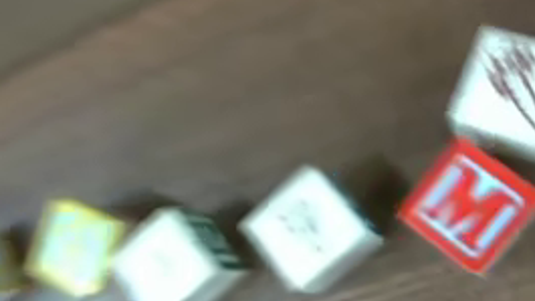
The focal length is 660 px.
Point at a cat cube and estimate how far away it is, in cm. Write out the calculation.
Pixel: (176, 265)
Edges: (130, 297), (218, 231)
Apparent span = sqrt((218 - 130)**2 + (297 - 231)**2) = 110 px
Physical span ~ 3.9 cm
Distance from the camera = focal length * physical span / apparent span = 660 * 3.9 / 110 = 23.4 cm
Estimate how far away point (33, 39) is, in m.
0.283
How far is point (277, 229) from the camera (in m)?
0.211
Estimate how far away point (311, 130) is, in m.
0.240
